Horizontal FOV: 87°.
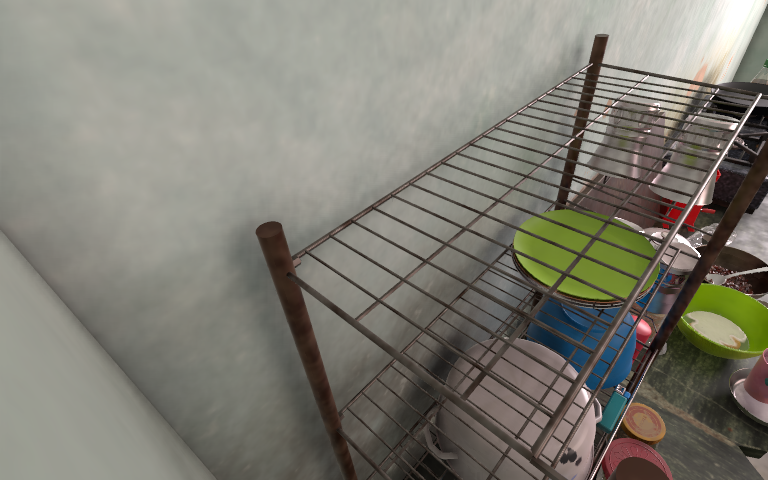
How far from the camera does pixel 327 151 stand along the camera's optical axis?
276mm

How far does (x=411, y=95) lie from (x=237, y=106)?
148mm

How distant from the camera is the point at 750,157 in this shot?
113.2 centimetres

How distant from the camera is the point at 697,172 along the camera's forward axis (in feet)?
1.63

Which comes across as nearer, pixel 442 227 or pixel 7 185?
pixel 7 185

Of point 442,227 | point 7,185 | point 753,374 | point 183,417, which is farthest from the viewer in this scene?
point 753,374

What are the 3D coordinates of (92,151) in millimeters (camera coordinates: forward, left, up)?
(177, 129, 39)

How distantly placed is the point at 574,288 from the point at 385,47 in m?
0.35

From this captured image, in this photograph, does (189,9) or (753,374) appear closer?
(189,9)

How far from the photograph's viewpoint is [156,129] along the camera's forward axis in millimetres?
192

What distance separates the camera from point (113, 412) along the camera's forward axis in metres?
0.13

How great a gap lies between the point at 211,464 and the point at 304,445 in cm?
11.3

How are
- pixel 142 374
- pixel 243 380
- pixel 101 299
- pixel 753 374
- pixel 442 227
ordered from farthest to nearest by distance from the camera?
pixel 753 374
pixel 442 227
pixel 243 380
pixel 142 374
pixel 101 299

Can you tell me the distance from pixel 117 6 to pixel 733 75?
282.9 centimetres

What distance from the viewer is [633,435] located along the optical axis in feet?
2.10

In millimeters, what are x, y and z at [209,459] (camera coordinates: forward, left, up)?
(314, 136, -171)

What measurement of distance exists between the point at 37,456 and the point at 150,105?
0.17 metres

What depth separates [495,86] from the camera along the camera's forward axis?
1.324 ft

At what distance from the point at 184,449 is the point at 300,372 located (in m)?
0.12

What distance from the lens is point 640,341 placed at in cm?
64.4

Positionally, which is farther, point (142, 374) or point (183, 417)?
point (183, 417)

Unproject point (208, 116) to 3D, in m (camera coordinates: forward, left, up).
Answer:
(0.208, 0.091, 0.064)

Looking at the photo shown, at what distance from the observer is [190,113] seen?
20.1 centimetres
